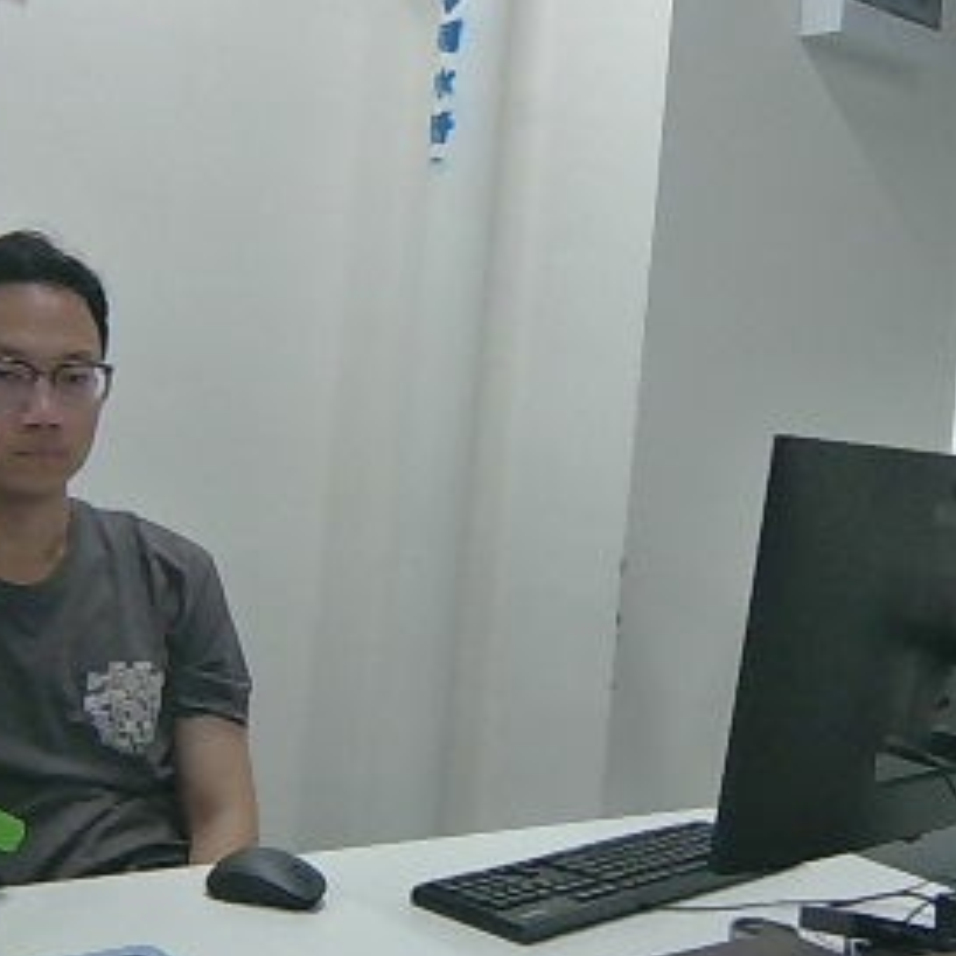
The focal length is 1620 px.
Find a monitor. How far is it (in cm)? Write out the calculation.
Pixel: (870, 705)
Opposite edges: (846, 850), (907, 448)
Apparent size = √((907 − 846)² + (850 − 448)²) = 407 px
Actual size ≈ 31.7 cm
Distance = focal length × actual size ÷ apparent size = 1620 × 31.7 ÷ 407 = 126.2 cm
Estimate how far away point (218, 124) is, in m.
2.779
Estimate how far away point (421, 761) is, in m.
2.793
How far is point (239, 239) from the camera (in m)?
2.816
